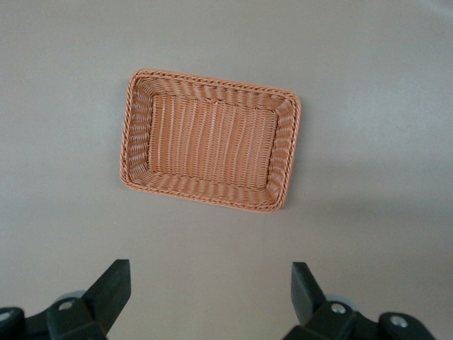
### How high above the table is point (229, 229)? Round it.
around 0 centimetres

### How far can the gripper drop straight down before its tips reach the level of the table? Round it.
around 46 centimetres

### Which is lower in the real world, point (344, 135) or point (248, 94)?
point (344, 135)

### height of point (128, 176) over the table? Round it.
around 6 centimetres

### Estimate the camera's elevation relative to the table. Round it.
around 61 centimetres

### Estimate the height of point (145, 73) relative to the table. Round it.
around 6 centimetres

